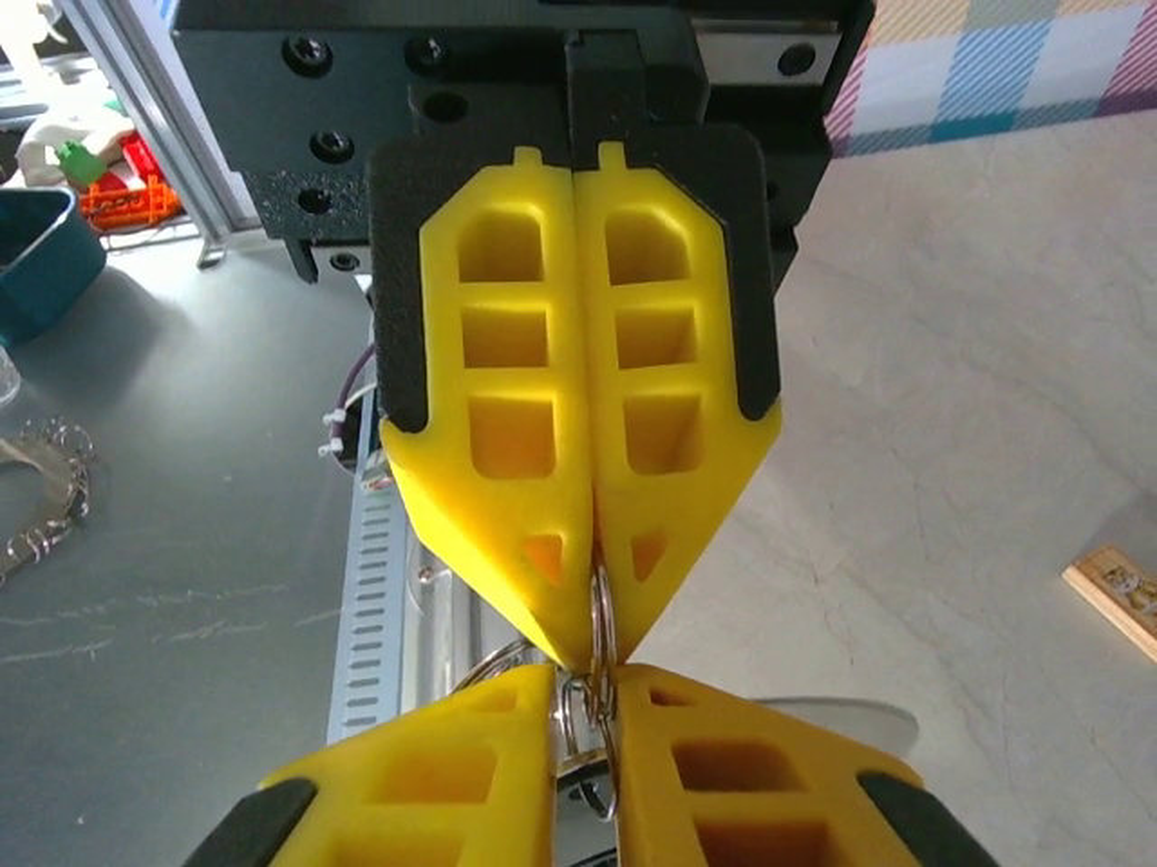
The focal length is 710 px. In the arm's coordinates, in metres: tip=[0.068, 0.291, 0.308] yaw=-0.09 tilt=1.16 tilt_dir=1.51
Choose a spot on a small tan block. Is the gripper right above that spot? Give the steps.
Small tan block: pixel (1112, 598)
Spot straight below the gripper: (581, 703)
Error right in the image ≈ 0.268 m
Error up in the image ≈ 0.142 m
Image right, in the arm's axes = (cos(yaw), sin(yaw)) = (cos(-0.09), sin(-0.09)) = (0.996, -0.090)
Image up, in the arm's axes = (-sin(yaw), cos(yaw)) = (0.090, 0.996)
Move = error right × image right + error up × image up = 0.268 × (0.996, -0.090) + 0.142 × (0.090, 0.996) = (0.280, 0.117) m
Goal = tip + move = (0.068, 0.291) + (0.280, 0.117) = (0.348, 0.408) m
Length of the move = √(0.280² + 0.117²) = 0.303 m
Lined up (within 0.02 m)? 0.303 ≥ 0.02, so no
